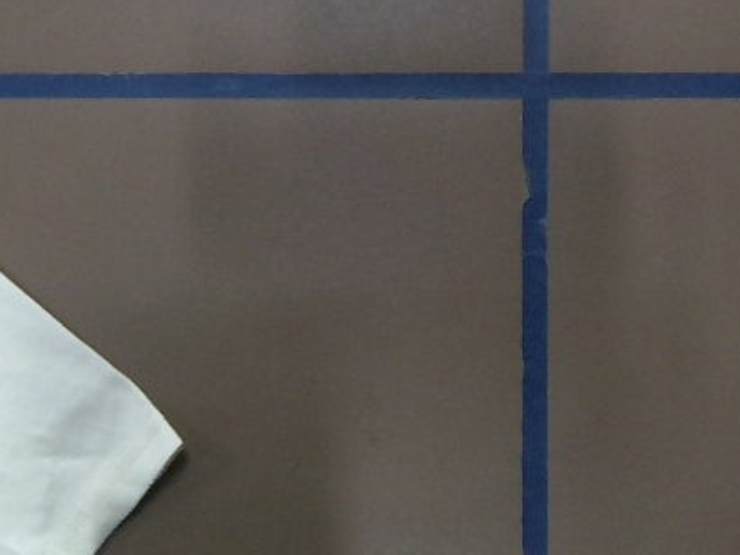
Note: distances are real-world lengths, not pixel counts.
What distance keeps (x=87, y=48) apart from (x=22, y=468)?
0.170 m

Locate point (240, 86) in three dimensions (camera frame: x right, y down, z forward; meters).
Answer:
(-0.052, -0.076, 0.331)

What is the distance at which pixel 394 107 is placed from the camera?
1.080 ft

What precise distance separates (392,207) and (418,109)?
40 mm

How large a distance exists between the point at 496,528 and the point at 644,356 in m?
0.089

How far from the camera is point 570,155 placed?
0.328 m

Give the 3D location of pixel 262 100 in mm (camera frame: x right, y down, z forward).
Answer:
(-43, -70, 331)

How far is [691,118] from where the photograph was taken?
326 mm

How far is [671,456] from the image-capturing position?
329 mm

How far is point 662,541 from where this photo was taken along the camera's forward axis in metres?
0.329

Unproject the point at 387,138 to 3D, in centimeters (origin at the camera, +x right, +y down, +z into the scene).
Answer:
(0.7, -5.5, 33.0)

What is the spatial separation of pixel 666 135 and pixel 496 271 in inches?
3.34

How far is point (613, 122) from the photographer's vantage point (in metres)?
0.327

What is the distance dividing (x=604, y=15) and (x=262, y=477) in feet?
0.743

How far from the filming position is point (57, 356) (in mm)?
334

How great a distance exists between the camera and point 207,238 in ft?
1.091

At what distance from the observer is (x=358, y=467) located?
332 millimetres

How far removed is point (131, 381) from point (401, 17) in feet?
0.590
